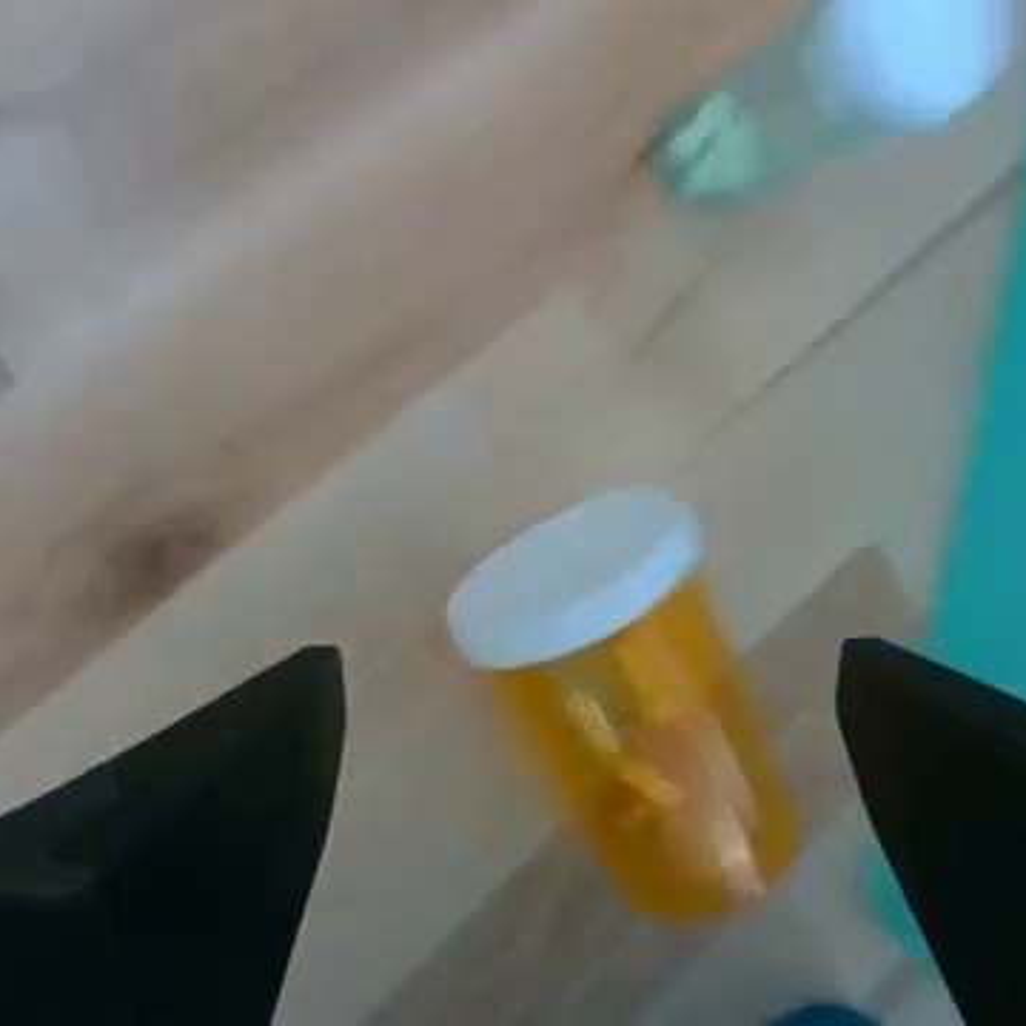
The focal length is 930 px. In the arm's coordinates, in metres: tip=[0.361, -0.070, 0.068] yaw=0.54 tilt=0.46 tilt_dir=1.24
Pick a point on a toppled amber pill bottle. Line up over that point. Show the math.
Toppled amber pill bottle: pixel (631, 705)
Spot straight below the gripper: (418, 599)
Error right in the image ≈ 0.025 m
Error up in the image ≈ -0.013 m
Image right, in the arm's axes = (cos(yaw), sin(yaw)) = (cos(0.54), sin(0.54)) = (0.858, 0.514)
Image up, in the arm's axes = (-sin(yaw), cos(yaw)) = (-0.514, 0.858)
Move = error right × image right + error up × image up = 0.025 × (0.858, 0.514) + (-0.013) × (-0.514, 0.858) = (0.028, 0.002) m
Goal = tip + move = (0.361, -0.070) + (0.028, 0.002) = (0.389, -0.068) m
Length of the move = √(0.028² + 0.002²) = 0.028 m
Already lined up (within 0.02 m)? 0.028 ≥ 0.02, so no
